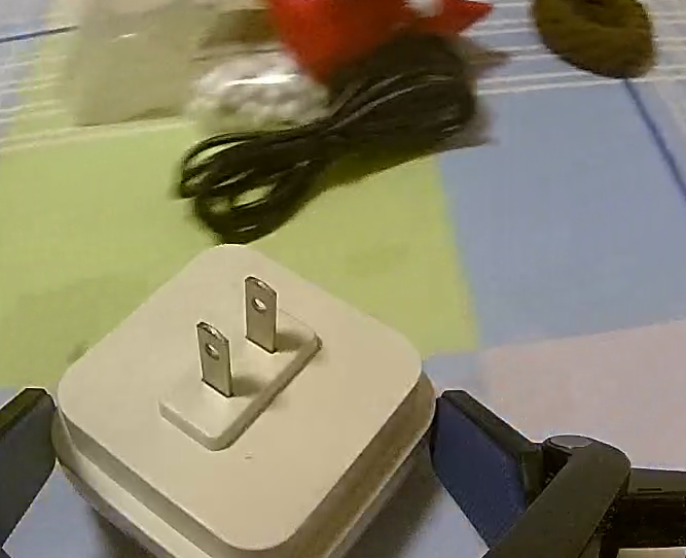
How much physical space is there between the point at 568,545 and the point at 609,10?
0.772ft

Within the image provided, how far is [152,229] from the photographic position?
225 mm

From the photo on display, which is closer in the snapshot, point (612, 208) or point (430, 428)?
point (430, 428)

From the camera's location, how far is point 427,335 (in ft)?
0.647

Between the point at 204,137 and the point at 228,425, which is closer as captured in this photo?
the point at 228,425

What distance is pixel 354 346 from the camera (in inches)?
5.14

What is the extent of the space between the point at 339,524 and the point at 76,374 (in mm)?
51

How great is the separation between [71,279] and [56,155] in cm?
5.7

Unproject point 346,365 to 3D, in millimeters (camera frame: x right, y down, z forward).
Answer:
(1, 15, 128)

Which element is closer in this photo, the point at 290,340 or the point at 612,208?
the point at 290,340

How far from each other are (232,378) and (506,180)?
13.3cm

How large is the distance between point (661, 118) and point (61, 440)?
0.212 metres

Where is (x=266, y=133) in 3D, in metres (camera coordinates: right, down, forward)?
(-0.022, -0.043, 0.225)

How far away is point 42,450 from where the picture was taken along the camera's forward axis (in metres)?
0.120

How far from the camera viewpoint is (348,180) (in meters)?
0.232

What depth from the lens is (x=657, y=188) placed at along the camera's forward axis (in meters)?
0.223

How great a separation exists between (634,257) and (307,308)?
11.6 centimetres

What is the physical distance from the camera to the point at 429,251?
214 mm

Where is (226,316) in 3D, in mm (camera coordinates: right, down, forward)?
(-20, 7, 135)

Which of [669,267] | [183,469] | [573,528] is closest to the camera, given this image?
[573,528]

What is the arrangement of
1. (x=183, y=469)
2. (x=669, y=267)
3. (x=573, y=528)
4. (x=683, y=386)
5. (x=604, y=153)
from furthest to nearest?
(x=604, y=153), (x=669, y=267), (x=683, y=386), (x=183, y=469), (x=573, y=528)

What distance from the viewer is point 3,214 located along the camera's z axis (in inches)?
9.15

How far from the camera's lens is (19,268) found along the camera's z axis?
0.218m
